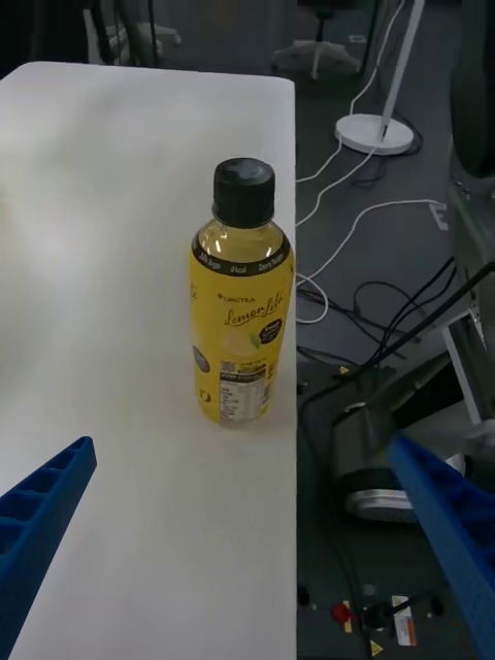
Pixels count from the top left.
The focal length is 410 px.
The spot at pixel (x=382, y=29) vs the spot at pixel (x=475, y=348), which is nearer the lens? The spot at pixel (x=475, y=348)
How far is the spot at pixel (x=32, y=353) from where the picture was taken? 377mm
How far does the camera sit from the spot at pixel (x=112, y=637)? 240mm
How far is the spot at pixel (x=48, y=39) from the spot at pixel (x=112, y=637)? 1817mm
